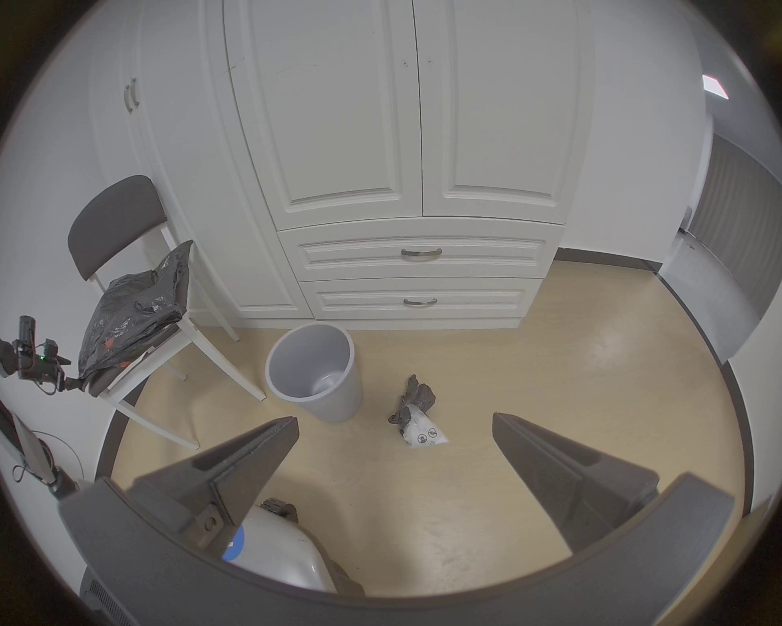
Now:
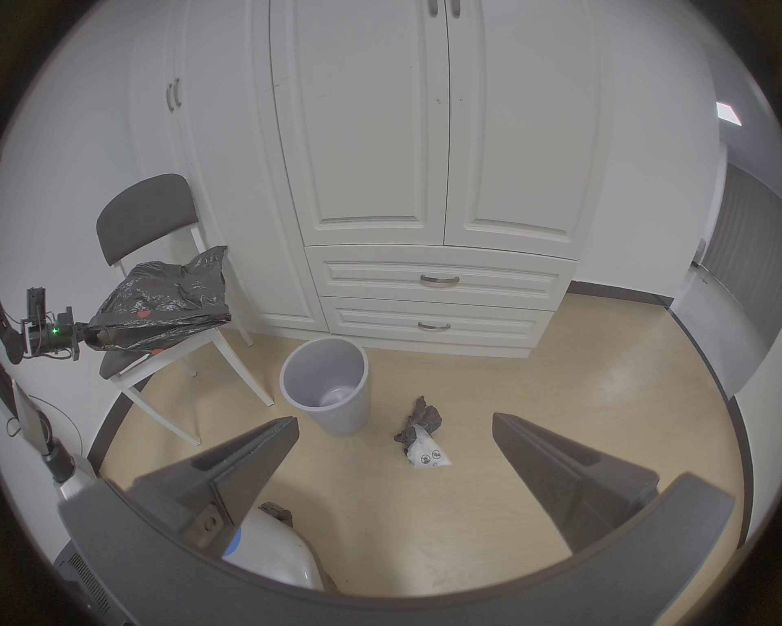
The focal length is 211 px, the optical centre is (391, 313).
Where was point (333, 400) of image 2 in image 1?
[323, 387]
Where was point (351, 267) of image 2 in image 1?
[328, 248]
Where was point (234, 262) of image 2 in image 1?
[207, 257]
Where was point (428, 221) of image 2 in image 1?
[404, 191]
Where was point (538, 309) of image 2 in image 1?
[525, 277]
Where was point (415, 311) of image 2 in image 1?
[399, 288]
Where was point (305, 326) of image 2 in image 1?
[289, 314]
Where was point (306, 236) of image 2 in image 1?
[277, 220]
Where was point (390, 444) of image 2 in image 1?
[385, 426]
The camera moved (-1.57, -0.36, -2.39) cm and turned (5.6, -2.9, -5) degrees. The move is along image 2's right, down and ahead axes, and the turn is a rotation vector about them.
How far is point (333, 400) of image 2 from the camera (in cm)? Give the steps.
Match in image 1: (323, 387)
Lens distortion: small
Without the rotation = (323, 387) rotated by (-5.6, 2.9, 5) degrees = (325, 404)
Parallax in x = 325 - 333 = -8 px, too small to triangulate
Depth by eye ≈ 68.3 cm
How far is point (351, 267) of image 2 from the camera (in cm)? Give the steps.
Match in image 1: (328, 248)
Lens distortion: small
Without the rotation = (328, 248) rotated by (-5.6, 2.9, 5) degrees = (346, 266)
Parallax in x = 346 - 351 = -5 px, too small to triangulate
Depth by eye ≈ 61.1 cm
